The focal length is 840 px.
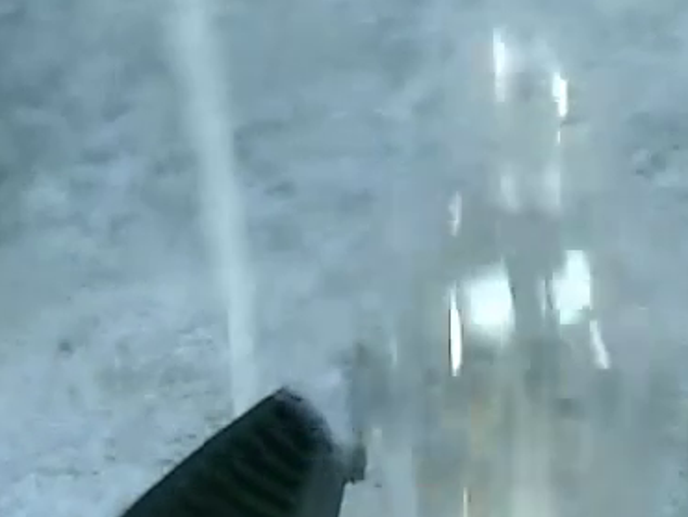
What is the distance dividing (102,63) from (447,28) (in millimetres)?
46

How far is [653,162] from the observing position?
0.386 ft

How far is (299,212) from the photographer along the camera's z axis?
128 millimetres

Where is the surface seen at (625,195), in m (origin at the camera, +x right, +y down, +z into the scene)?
(0.042, -0.009, 0.121)

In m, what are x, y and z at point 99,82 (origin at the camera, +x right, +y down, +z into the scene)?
(-0.033, -0.024, 0.116)

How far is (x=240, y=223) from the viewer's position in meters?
0.130

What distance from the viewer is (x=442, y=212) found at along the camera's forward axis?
4.81 inches

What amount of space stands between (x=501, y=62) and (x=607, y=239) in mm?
34

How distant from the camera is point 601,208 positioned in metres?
0.122

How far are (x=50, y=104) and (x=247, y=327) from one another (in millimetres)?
48

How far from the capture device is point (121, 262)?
137mm

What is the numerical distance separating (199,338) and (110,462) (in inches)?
1.65

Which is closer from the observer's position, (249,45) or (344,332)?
(249,45)

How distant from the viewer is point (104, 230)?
0.436 ft

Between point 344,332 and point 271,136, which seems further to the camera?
point 344,332

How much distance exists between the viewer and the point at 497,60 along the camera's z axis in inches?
4.30

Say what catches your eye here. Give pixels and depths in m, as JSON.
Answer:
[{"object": "thin pale tube", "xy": [214, 176], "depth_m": 0.125}]
